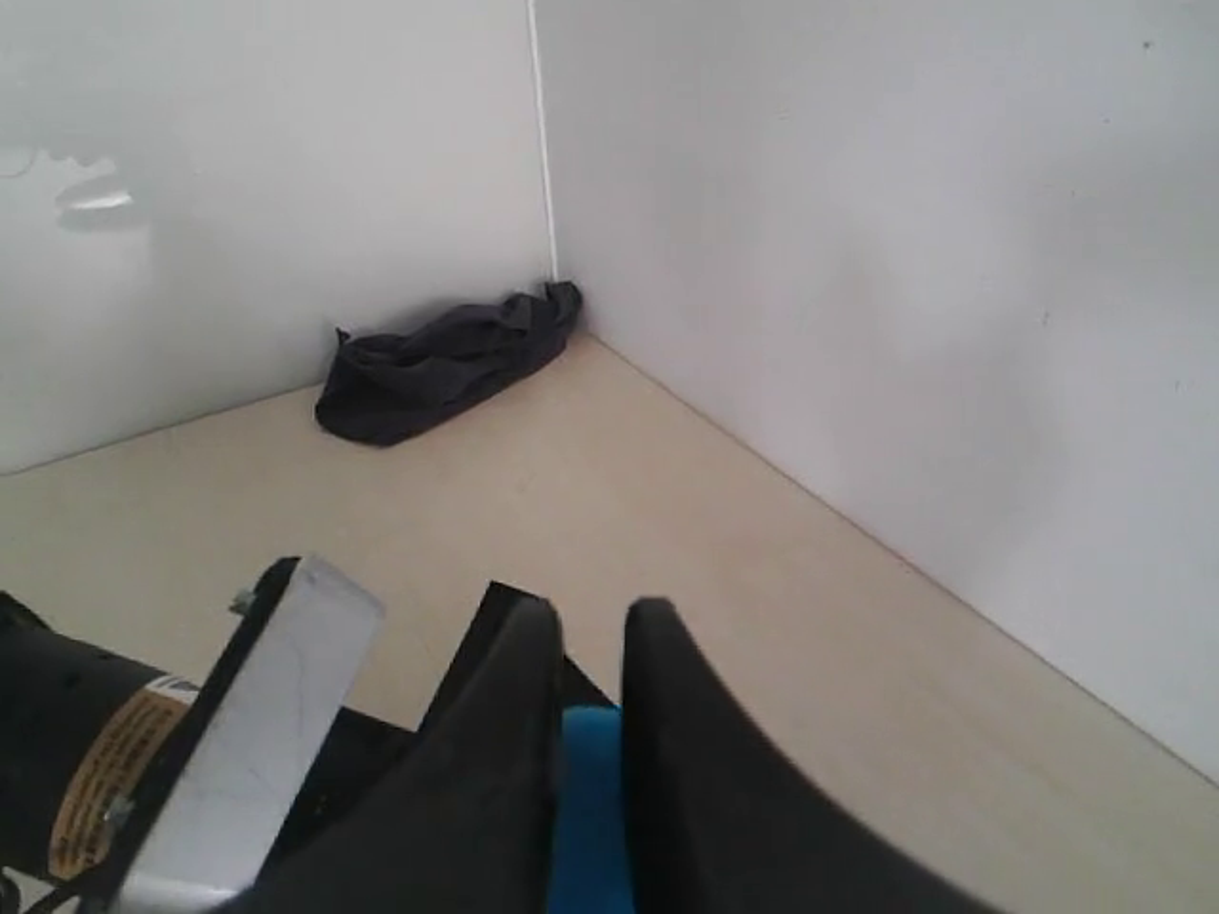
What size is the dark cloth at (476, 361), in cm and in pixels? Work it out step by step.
Physical span ≈ 22.9 cm
Opposite edges: (318, 398), (568, 341)
Span in the image = √((568 − 318)² + (398 − 341)²) = 256 px
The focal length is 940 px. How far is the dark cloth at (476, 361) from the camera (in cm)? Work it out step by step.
Distance = focal length × physical span ÷ span in the image = 940 × 22.9 ÷ 256 = 84.1 cm
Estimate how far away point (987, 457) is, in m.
0.47
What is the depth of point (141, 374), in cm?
73.4
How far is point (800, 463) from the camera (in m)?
0.63
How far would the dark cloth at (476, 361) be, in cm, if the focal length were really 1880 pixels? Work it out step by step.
Distance = focal length × physical span ÷ span in the image = 1880 × 22.9 ÷ 256 = 168.2 cm
